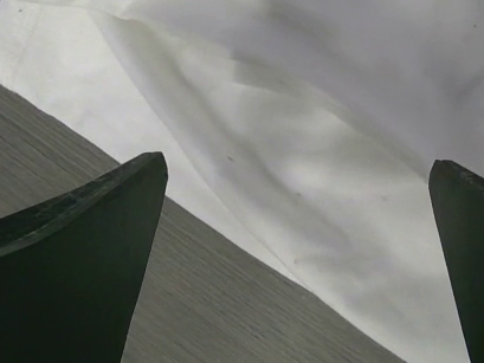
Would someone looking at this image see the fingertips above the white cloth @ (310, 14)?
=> No
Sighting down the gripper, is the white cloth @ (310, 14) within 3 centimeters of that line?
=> Yes
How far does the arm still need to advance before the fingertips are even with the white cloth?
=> 6.7 centimeters
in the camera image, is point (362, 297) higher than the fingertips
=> No
